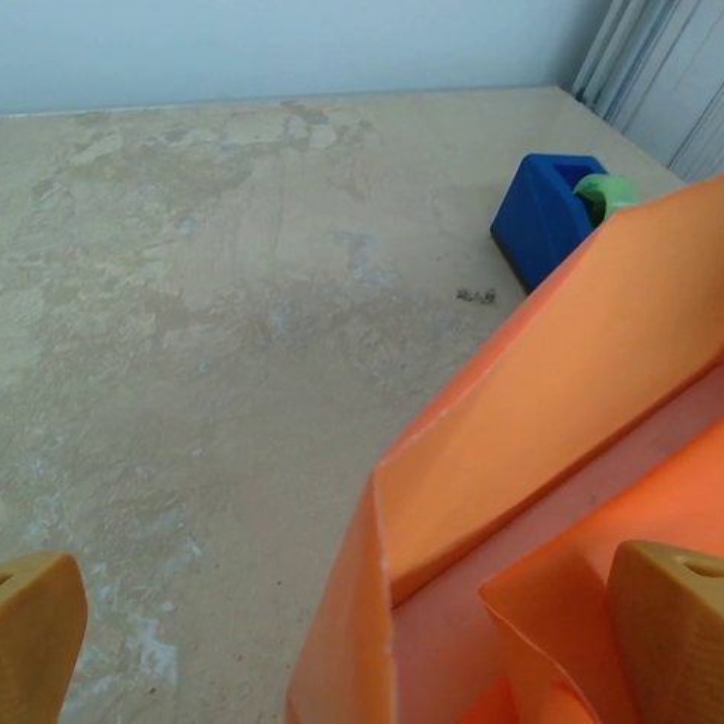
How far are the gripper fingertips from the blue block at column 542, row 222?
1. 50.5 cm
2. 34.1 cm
2.
